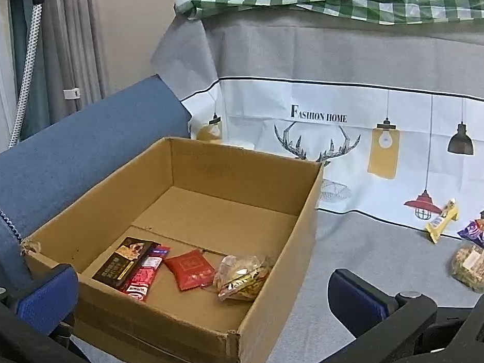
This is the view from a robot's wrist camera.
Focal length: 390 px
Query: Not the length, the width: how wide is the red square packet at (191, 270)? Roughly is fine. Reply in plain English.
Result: 0.05 metres wide.
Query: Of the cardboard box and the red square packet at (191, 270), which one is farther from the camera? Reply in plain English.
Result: The cardboard box is further away.
